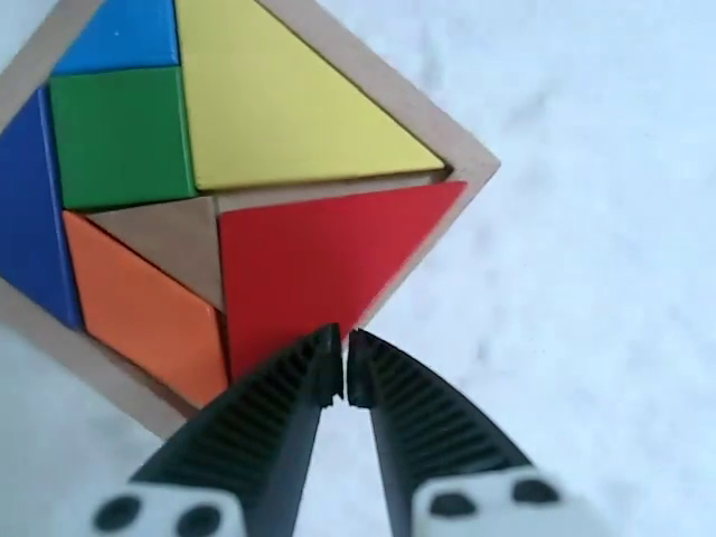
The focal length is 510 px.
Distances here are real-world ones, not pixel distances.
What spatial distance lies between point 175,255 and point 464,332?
0.290 feet

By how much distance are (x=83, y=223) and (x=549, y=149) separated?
0.446 ft

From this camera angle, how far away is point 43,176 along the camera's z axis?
5.47 inches

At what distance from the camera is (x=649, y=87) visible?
15.3 cm

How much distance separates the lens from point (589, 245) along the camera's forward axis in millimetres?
155

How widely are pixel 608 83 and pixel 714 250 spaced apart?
0.061 m

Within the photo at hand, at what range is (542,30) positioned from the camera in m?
0.152

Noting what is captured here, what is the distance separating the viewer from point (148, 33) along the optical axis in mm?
137

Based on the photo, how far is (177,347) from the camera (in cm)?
14.5

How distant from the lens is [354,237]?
0.144 m

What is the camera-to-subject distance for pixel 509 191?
0.153 metres

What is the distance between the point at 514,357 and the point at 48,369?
0.461 ft

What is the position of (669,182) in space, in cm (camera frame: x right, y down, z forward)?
(9.6, -2.4, 15.5)

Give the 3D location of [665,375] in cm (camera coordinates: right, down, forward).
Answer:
(9.7, 3.5, 15.9)

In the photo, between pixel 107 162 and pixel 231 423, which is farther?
pixel 107 162

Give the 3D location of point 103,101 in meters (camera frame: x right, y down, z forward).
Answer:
(-0.067, -0.043, 0.138)

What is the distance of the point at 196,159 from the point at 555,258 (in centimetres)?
10.9

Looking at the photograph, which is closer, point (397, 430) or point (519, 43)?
point (397, 430)

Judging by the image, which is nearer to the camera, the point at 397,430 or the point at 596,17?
the point at 397,430

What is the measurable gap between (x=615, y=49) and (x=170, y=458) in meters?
0.160

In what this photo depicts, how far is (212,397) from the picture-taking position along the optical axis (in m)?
0.147
